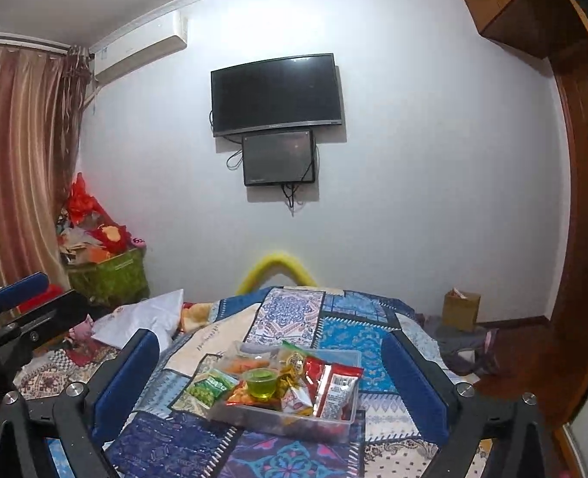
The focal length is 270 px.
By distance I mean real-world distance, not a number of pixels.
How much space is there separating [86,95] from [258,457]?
2.707 m

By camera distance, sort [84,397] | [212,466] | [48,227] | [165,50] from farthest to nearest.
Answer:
[165,50] > [48,227] > [212,466] > [84,397]

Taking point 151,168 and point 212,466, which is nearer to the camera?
point 212,466

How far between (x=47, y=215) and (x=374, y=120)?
2.184 metres

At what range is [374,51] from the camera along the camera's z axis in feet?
4.056

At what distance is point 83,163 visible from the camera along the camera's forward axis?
1688 mm

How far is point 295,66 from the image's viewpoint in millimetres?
1264

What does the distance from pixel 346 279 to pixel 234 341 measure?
3.428ft

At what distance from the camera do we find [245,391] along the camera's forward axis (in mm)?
368

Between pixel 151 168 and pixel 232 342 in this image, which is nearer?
pixel 232 342

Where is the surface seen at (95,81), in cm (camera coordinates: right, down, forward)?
(-164.6, -142.5, 152.5)

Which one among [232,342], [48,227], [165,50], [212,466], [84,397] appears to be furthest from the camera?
[165,50]

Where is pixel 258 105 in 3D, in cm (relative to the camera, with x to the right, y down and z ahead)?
(-18.3, -74.8, 134.4)

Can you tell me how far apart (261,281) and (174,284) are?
2.196 feet

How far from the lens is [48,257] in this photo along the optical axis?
1.219 metres

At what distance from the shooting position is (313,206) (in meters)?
1.497

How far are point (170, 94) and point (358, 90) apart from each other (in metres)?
1.208

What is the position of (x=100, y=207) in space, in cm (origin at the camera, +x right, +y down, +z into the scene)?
(-153.3, -28.8, 171.7)

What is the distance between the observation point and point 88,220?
5.352 ft

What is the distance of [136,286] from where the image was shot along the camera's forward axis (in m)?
1.607

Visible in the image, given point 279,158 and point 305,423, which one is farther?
point 279,158

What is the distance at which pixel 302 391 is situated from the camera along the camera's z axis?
34.2 cm

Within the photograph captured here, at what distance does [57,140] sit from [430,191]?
259.1cm
